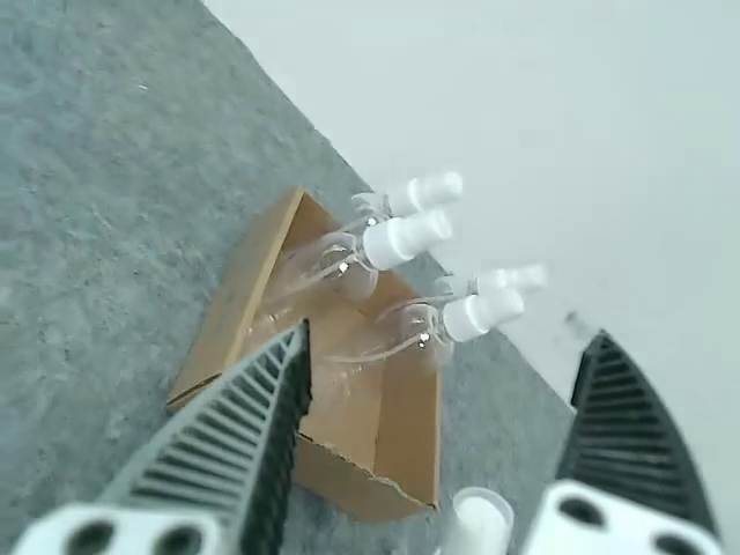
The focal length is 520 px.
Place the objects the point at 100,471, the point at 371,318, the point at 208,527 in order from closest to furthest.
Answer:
the point at 208,527 → the point at 100,471 → the point at 371,318

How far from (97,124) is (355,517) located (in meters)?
0.275

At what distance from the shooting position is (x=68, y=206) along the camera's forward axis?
0.263 meters

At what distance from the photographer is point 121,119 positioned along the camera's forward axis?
0.316 meters

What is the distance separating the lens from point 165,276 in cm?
28.9

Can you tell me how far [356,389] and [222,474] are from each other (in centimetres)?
29.2

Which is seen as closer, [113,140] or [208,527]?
[208,527]

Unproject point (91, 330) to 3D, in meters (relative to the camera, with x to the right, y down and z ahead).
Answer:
(-0.126, 0.021, 0.242)

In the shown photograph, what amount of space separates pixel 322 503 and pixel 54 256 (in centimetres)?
19.1

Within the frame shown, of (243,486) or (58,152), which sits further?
(58,152)

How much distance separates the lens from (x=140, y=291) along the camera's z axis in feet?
0.887

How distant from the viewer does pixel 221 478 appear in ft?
0.279

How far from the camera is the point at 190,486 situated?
8.3 centimetres

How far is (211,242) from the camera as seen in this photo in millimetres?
329

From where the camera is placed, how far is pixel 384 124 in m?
0.521

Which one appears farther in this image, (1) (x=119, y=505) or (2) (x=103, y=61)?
(2) (x=103, y=61)

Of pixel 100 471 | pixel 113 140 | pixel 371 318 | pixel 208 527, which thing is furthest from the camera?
pixel 371 318

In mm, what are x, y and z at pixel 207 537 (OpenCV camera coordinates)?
(-21, 34, 71)

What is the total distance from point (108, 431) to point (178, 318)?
7.2 centimetres

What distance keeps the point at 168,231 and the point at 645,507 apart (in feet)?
0.934

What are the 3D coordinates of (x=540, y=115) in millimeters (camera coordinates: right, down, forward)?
(161, -155, 482)

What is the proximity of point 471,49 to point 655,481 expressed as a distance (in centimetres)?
45.9

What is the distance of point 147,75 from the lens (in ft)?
1.153
